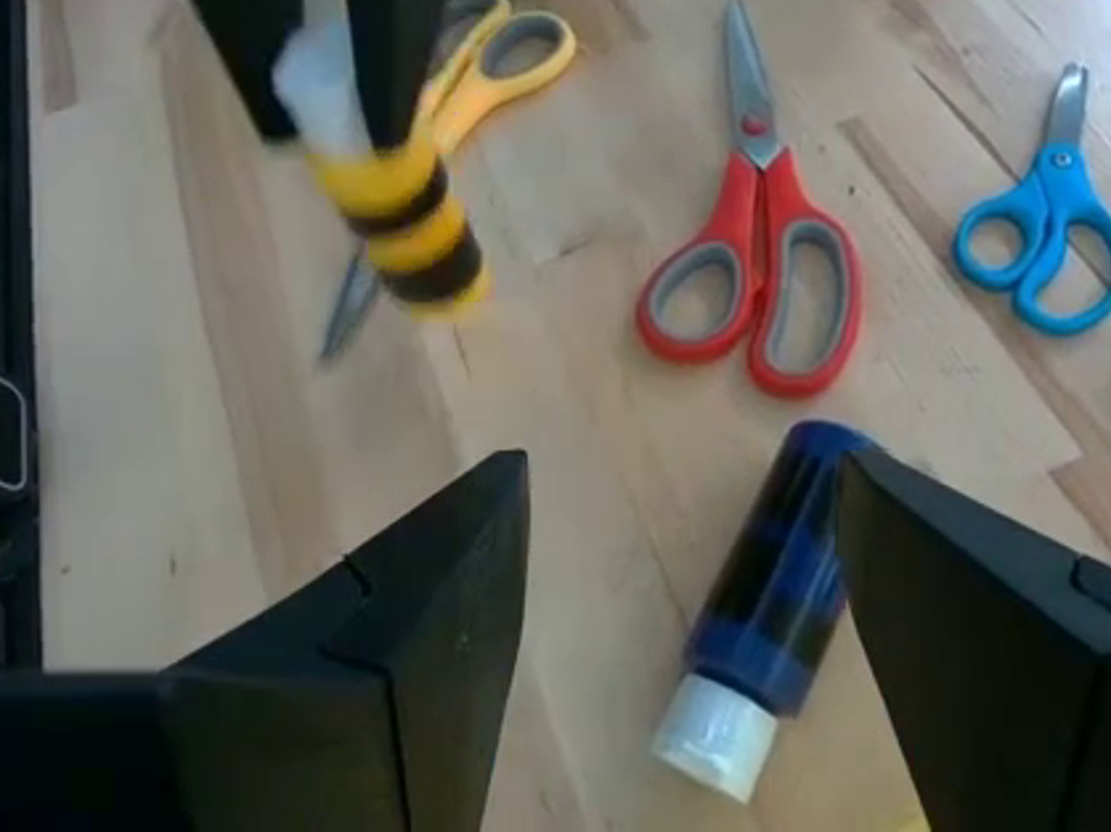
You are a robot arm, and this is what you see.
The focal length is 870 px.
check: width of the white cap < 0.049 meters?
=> yes
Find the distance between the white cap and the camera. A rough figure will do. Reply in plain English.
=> Measured from the camera, the white cap is 0.21 meters away.
